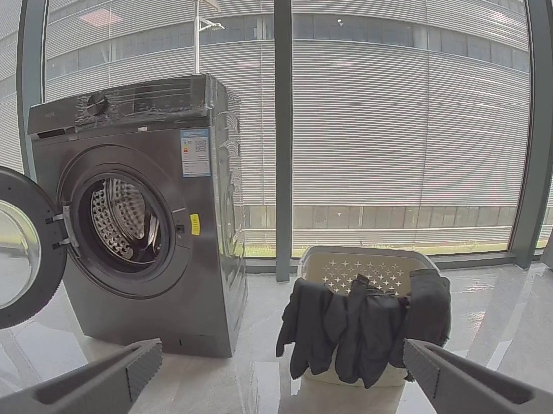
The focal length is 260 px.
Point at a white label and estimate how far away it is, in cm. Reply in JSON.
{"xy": [194, 140], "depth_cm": 57.1}
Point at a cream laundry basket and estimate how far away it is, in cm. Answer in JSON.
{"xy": [330, 264], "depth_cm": 82.5}
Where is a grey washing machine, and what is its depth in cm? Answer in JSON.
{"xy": [131, 214], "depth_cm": 82.8}
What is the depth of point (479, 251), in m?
1.340
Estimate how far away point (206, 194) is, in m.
0.610
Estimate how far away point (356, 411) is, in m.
0.583
